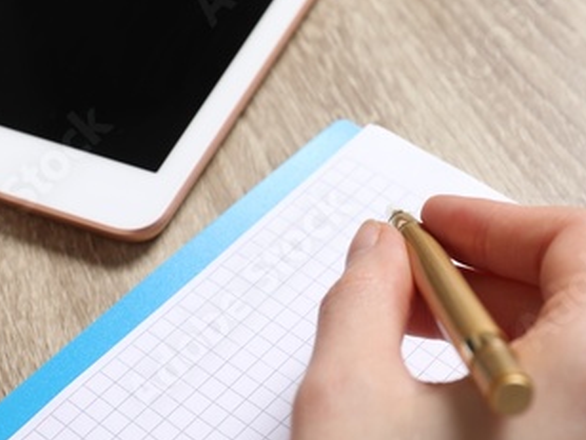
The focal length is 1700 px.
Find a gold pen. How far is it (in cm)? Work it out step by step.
Position in the image: (465, 320)
Edge pixels: (396, 210), (520, 412)
Size in pixels = sqrt((520 - 396)^2 + (412 - 210)^2) = 237 px
True size: about 5.8 cm
Distance = focal length * true size / size in pixels = 1700 * 5.8 / 237 = 41.6 cm
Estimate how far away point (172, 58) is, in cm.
60.5
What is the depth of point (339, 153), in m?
0.587
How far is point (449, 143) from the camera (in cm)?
58.9
